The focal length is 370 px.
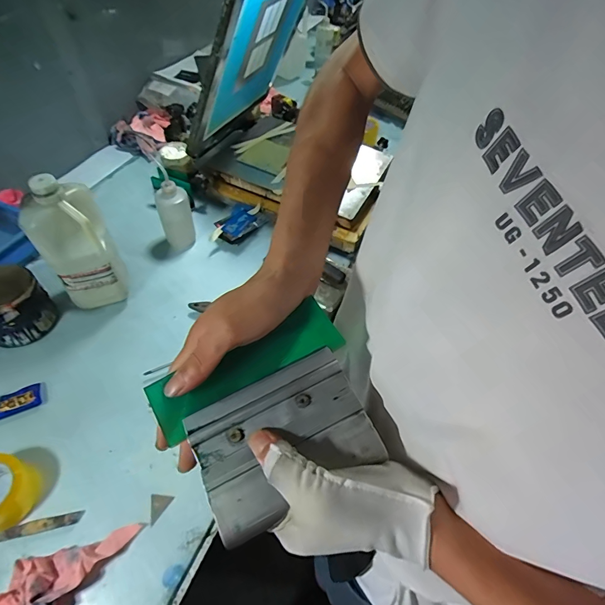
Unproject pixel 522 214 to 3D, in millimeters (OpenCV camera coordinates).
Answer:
(99, -39, 167)

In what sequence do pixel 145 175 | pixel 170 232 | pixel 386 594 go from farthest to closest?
1. pixel 145 175
2. pixel 170 232
3. pixel 386 594

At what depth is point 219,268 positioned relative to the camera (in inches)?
36.17

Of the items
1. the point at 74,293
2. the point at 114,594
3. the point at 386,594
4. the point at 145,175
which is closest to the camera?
the point at 386,594

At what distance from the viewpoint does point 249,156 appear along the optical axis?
3.469 feet

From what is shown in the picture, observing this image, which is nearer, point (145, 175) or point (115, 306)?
point (115, 306)

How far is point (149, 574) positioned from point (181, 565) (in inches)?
1.92

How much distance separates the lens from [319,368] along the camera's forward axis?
28.2 centimetres

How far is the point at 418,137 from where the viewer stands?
258 mm

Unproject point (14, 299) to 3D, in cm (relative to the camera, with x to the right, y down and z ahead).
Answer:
(-54.8, -0.6, 70.6)

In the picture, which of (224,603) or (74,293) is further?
(224,603)

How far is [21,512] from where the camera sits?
1.892 ft

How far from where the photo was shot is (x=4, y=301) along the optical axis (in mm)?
696

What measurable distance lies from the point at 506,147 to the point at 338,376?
18.0cm

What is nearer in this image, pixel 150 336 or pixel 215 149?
pixel 150 336

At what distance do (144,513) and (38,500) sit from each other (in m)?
0.168

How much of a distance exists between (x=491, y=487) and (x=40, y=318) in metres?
0.868

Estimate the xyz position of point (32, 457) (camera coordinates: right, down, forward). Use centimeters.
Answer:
(-46.0, 26.4, 63.1)

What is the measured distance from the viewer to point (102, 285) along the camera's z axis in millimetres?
773

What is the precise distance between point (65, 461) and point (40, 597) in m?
0.199

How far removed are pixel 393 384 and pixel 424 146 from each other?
0.166 meters

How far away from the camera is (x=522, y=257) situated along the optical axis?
170 millimetres

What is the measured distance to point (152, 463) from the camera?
65.4 cm
